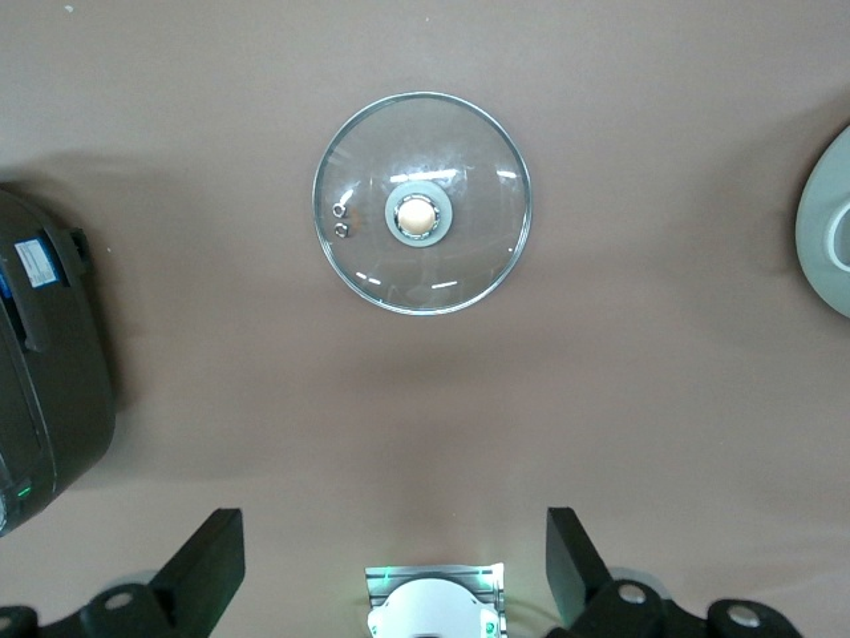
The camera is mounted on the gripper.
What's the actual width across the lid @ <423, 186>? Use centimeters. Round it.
24 cm.

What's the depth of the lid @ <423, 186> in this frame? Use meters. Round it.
0.55 m.

